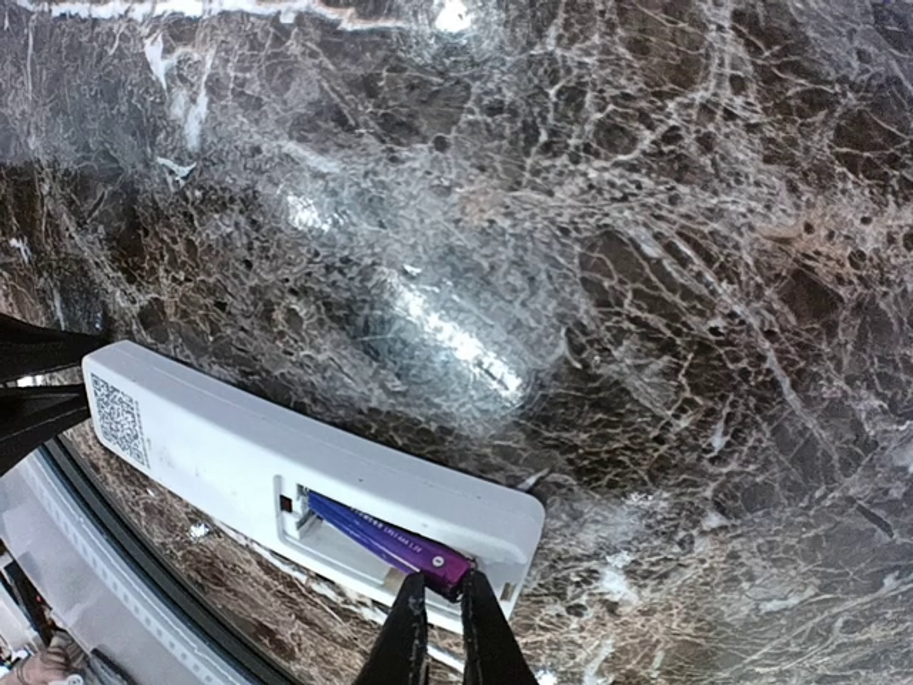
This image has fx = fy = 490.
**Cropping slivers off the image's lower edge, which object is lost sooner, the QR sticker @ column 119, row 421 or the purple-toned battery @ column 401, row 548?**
the purple-toned battery

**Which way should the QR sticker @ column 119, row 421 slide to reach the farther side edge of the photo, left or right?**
right

